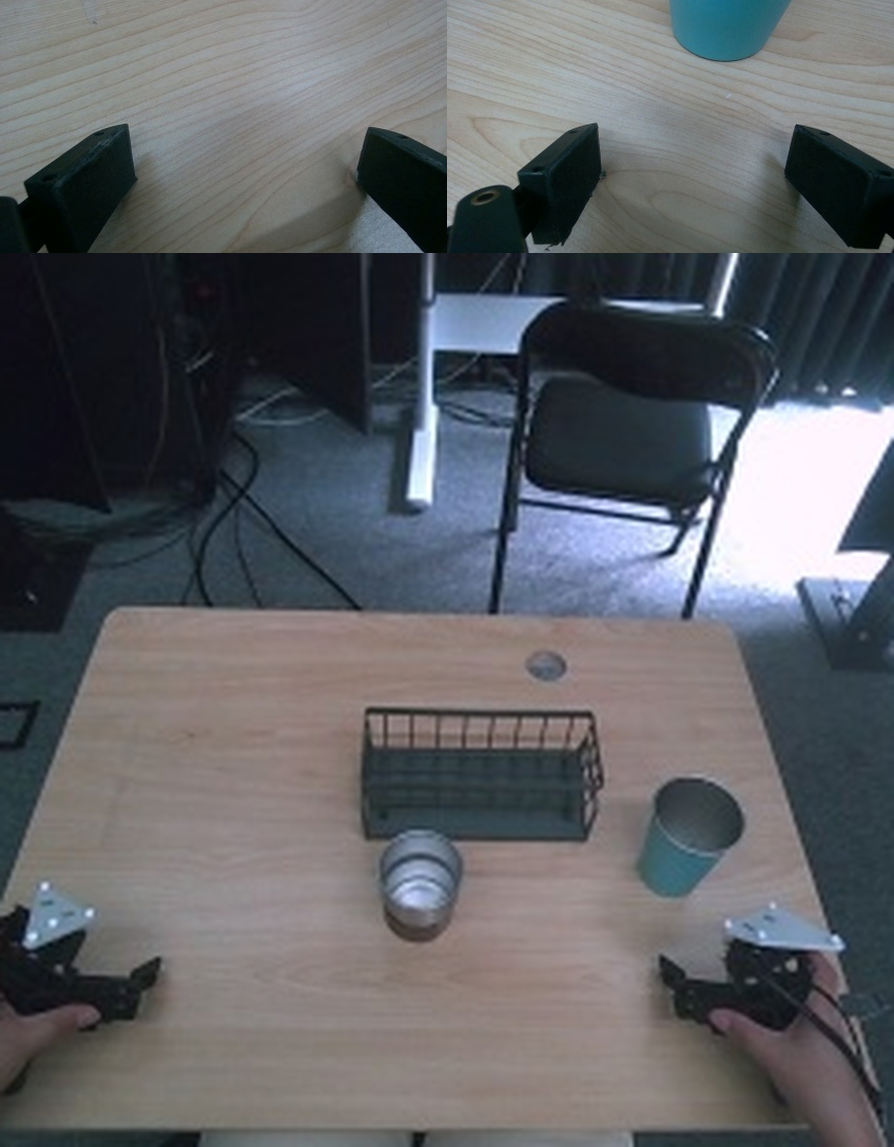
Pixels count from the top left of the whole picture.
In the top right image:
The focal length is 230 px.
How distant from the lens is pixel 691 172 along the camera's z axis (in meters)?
0.100

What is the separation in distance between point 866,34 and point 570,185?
7.13 inches

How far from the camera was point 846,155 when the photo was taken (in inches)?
2.50

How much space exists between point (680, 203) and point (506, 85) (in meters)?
0.111

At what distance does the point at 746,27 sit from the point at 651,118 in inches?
2.45

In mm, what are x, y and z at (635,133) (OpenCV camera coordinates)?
(-17, 3, 109)

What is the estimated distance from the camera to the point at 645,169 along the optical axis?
0.101m

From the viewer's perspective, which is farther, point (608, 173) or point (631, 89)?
point (631, 89)

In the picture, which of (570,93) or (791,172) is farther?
(570,93)

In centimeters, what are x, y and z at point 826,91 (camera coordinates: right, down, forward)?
(8.3, -1.8, 12.0)

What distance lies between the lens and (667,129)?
0.361ft

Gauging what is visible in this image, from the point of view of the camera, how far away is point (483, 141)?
10.8 cm

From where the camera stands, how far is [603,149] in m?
0.106

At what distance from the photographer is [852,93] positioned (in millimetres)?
119

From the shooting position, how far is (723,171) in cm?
10.0

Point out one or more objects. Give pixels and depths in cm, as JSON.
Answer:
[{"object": "teal cup", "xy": [726, 26], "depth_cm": 10.6}]

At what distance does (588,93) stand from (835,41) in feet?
0.481

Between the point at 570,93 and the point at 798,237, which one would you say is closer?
the point at 798,237
